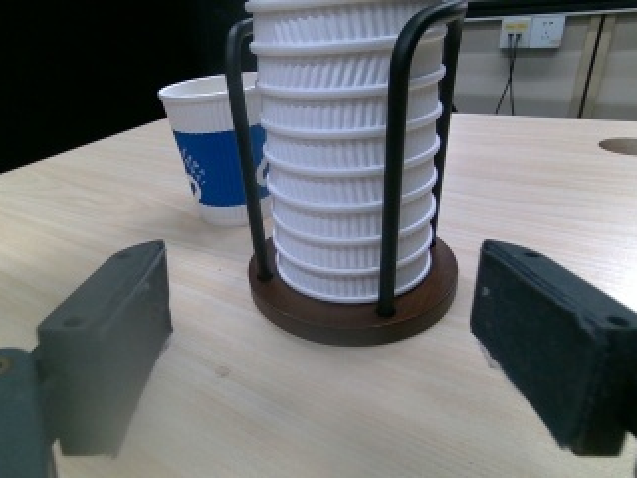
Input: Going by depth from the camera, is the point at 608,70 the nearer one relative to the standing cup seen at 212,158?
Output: no
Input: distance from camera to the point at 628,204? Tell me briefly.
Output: 29.5 cm from the camera.
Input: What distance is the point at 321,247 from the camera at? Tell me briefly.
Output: The point at 321,247 sits about 18.7 cm away.
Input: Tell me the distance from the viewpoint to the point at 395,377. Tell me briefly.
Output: The camera is 17.4 cm from the point at 395,377.
